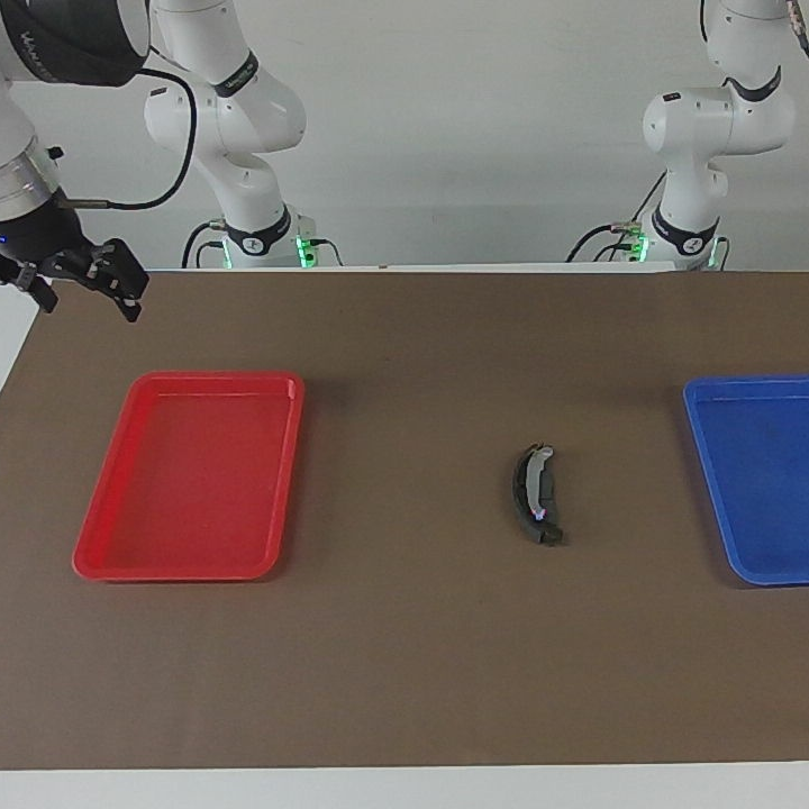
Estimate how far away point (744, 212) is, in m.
1.96
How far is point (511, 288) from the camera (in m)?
1.22
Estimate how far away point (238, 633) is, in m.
0.86
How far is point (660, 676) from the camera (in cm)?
84.5
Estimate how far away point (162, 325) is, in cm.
115.7
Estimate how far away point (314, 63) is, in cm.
155.5
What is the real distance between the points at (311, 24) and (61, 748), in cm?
140.6
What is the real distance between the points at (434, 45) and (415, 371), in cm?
85.8
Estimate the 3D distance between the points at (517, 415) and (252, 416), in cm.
40.6
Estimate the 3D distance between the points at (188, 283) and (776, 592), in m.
1.06
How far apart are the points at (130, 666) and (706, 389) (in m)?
0.88
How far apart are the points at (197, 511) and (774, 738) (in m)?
0.79
